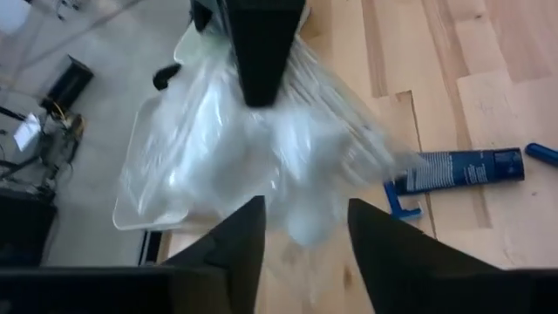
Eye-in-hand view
how far is the blue tube at column 461, row 167 away from the gripper tips
Give it in cm. Answer: around 20.0 cm
